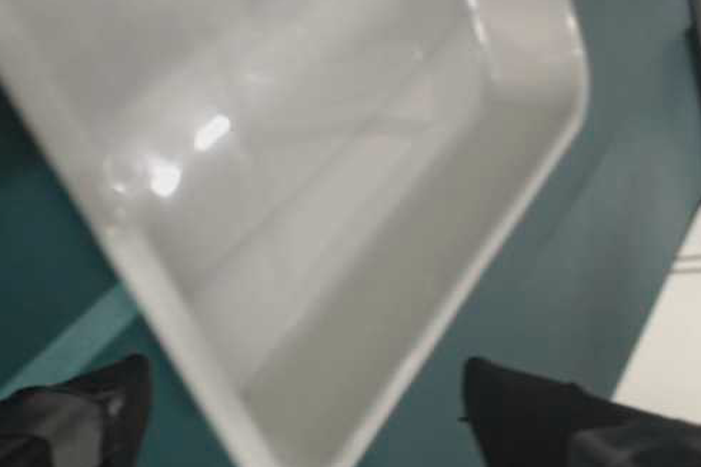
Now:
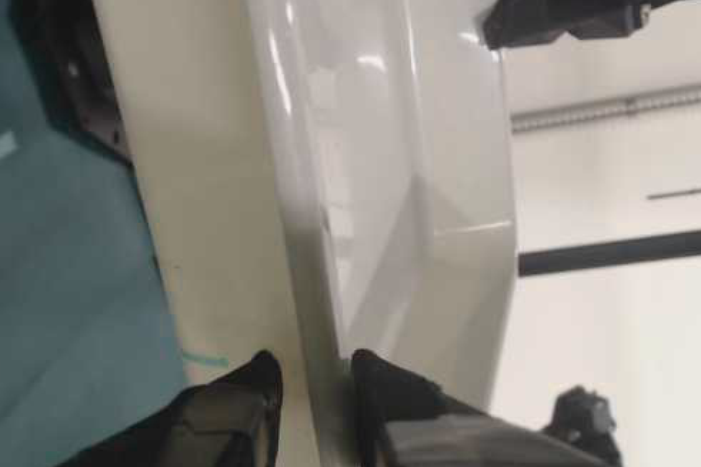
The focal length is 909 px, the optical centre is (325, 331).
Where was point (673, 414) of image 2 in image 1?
out of view
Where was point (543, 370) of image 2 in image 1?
out of view
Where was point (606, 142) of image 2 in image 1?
out of view
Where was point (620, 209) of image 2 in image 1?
out of view
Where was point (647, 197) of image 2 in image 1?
out of view
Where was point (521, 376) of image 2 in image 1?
out of view
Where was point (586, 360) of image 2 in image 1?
out of view
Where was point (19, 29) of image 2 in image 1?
out of view
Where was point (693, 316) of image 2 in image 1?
out of view
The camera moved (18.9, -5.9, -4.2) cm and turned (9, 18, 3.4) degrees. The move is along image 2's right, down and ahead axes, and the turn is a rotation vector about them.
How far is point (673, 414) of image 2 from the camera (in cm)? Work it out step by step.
In image 1: out of view, so can't triangulate
Depth ≈ 135.6 cm
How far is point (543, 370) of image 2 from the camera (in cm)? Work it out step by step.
In image 1: out of view, so can't triangulate
Depth ≈ 138.7 cm
